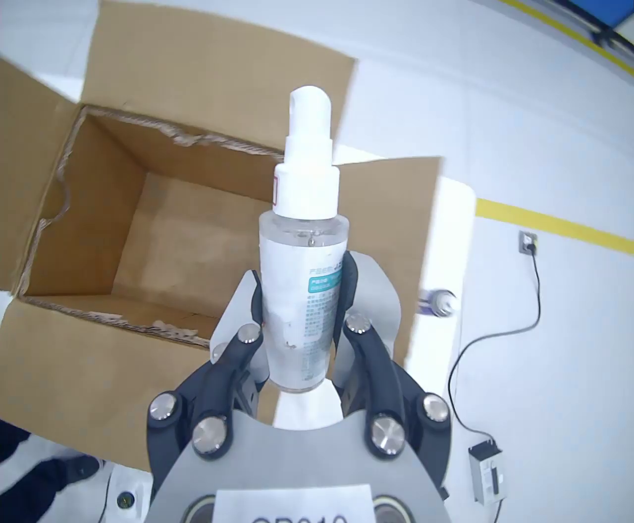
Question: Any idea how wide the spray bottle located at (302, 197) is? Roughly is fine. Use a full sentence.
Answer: The spray bottle located at (302, 197) is approximately 3 cm in width.

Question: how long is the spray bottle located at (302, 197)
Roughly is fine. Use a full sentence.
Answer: The longest visible dimension of the spray bottle located at (302, 197) is 13 cm.

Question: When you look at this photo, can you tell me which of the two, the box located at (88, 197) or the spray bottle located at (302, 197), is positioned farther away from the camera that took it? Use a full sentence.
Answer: Out of the box located at (88, 197) and the spray bottle located at (302, 197), the one further from the camera is the box.

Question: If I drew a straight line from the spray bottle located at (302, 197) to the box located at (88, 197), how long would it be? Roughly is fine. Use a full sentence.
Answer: A straight line from the spray bottle located at (302, 197) to the box located at (88, 197) would be 37 cm long.

